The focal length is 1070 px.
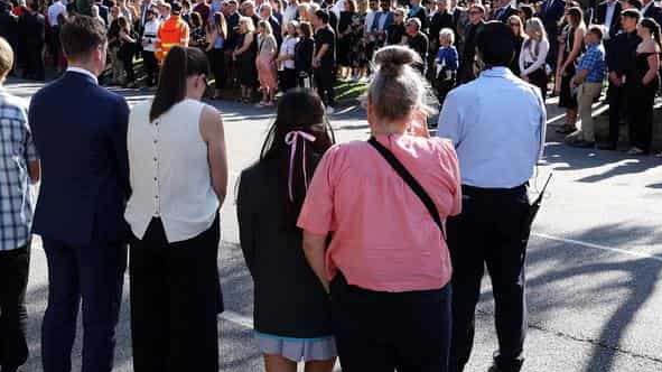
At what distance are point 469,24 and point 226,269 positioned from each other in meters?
10.8

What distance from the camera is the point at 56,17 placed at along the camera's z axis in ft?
79.6

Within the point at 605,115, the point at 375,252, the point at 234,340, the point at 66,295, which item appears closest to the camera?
the point at 375,252

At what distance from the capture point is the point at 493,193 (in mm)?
5530

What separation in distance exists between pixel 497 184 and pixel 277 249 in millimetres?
1763

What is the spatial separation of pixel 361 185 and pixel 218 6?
60.2 ft

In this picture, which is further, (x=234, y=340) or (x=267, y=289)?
(x=234, y=340)

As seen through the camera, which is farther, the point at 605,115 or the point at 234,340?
the point at 605,115

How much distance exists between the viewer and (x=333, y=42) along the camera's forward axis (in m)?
17.9

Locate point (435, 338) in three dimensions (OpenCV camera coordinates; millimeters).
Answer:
(375, 556, 3906)

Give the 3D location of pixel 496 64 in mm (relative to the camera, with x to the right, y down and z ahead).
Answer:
(845, -623, 5574)

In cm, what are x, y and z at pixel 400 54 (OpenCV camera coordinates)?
(26, -50, 411)

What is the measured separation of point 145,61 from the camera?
2106cm

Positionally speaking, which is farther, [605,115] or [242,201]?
[605,115]

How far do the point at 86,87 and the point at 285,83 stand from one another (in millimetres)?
14029

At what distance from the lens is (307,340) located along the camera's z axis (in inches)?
162

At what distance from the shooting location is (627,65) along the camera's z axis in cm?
1405

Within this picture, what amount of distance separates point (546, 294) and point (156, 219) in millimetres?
3850

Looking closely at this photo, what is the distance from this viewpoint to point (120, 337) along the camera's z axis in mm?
6396

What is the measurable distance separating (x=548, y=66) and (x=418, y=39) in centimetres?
257

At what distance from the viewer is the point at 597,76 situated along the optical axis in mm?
14601

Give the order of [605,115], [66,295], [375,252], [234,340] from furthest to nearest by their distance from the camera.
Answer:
[605,115]
[234,340]
[66,295]
[375,252]

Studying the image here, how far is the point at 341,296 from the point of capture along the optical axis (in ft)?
13.0
